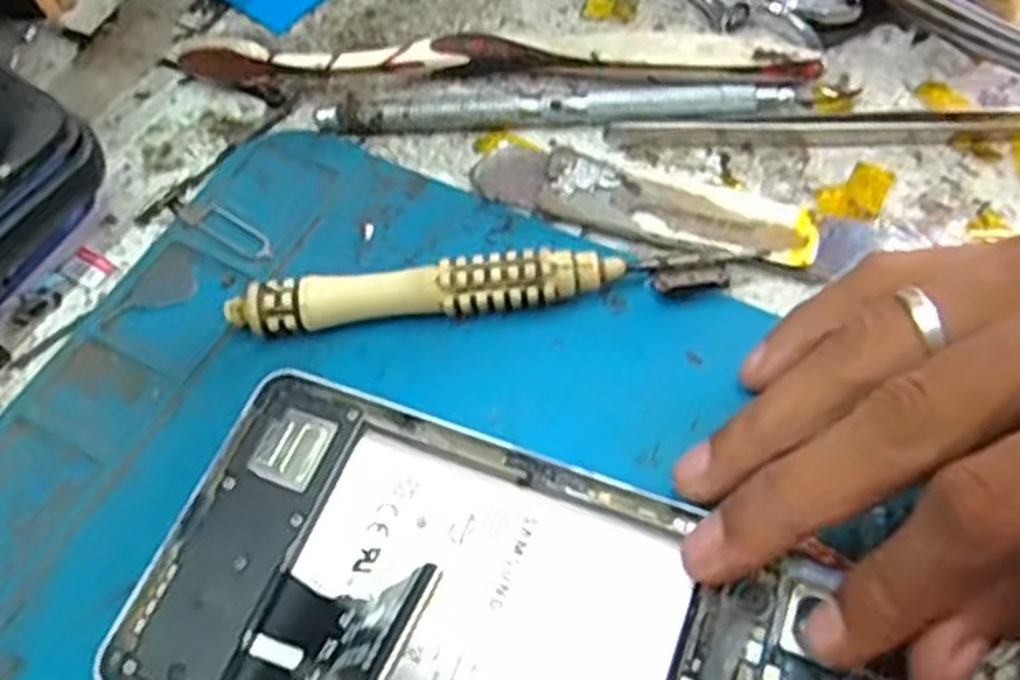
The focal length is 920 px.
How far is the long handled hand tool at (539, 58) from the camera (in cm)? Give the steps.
Edge pixels: (175, 63), (811, 54)
True size parallel to the image plane: about 18.2 cm
Size in the image = sqrt((811 - 175)^2 + (63 - 54)^2) = 636 px
Depth = focal length * true size / size in the image = 920 * 18.2 / 636 = 26.3 cm
